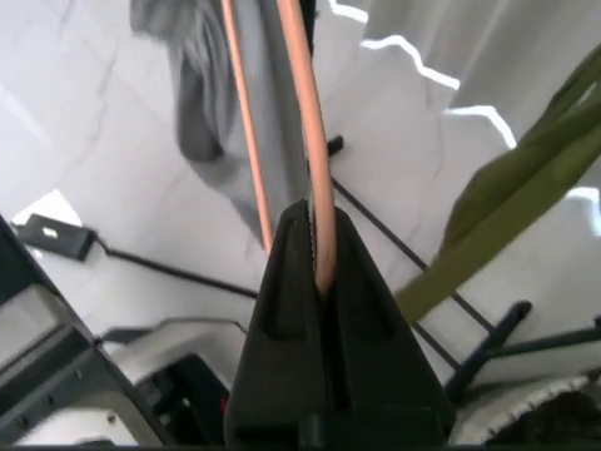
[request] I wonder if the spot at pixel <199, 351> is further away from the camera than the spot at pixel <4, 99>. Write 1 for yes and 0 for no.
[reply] 0
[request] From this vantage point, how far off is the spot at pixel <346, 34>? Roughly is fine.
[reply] 152 centimeters
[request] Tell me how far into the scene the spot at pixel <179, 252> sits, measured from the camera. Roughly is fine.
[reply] 117 centimeters
